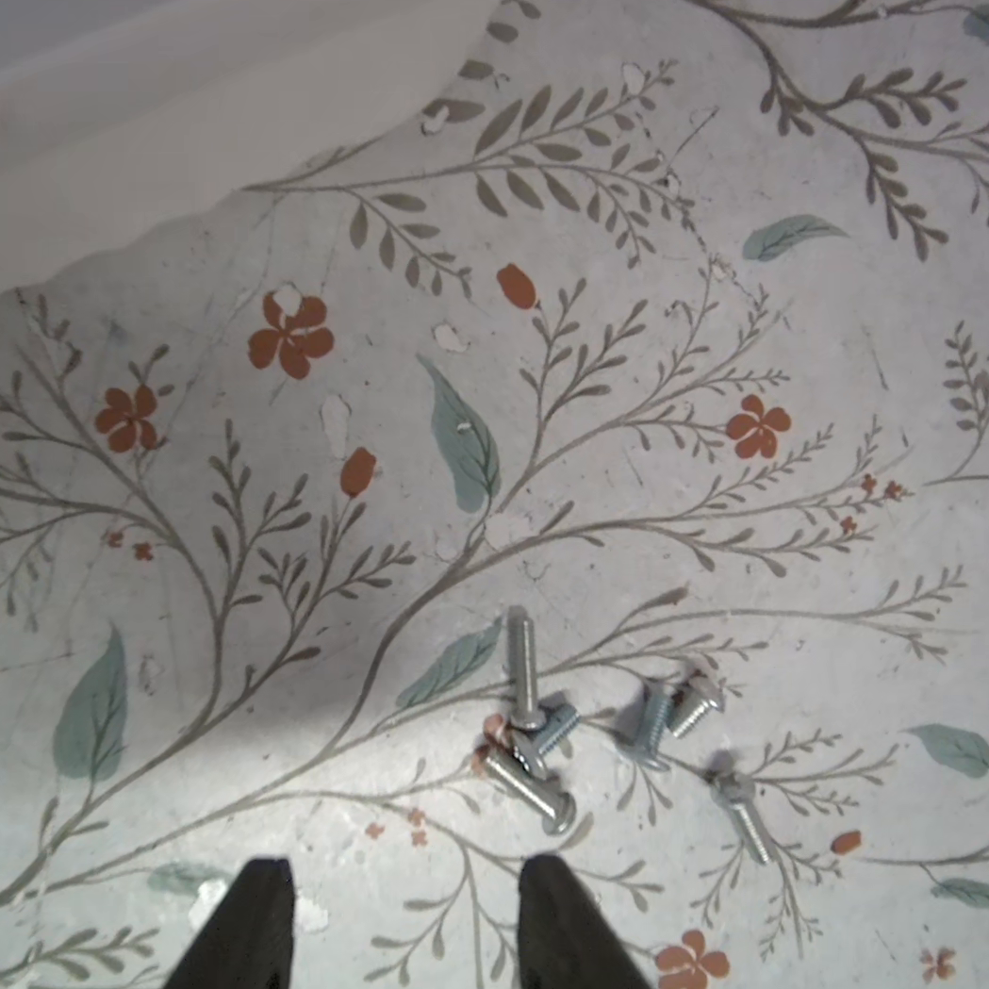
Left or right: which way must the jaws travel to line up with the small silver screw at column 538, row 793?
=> right
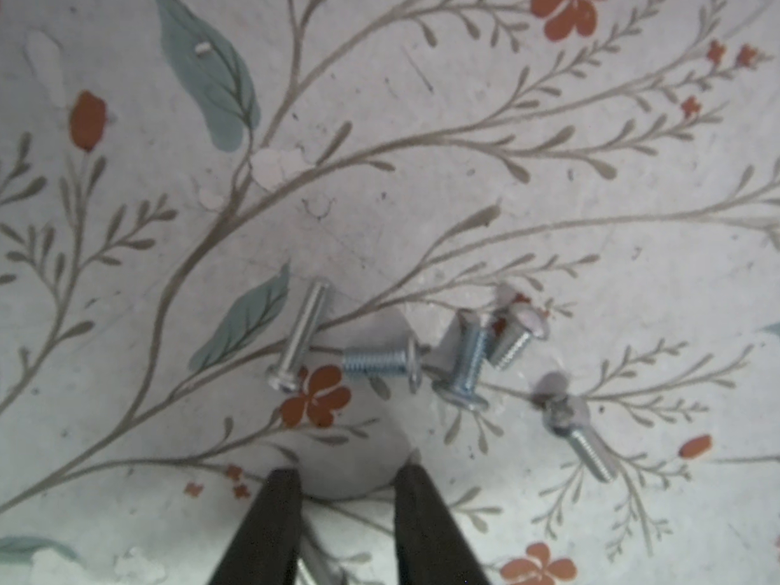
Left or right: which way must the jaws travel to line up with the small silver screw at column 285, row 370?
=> left
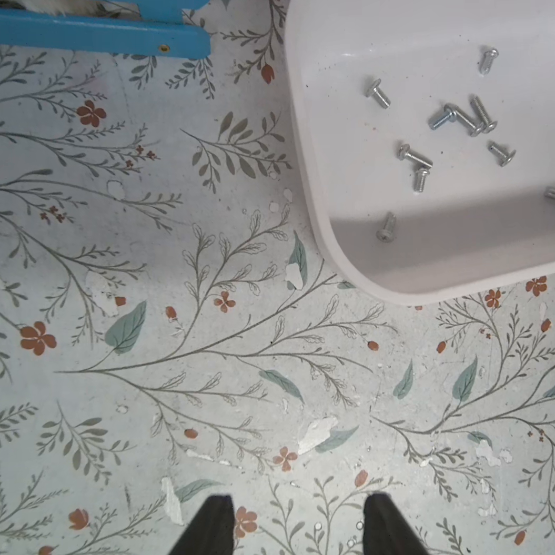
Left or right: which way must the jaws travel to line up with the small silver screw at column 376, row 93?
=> right
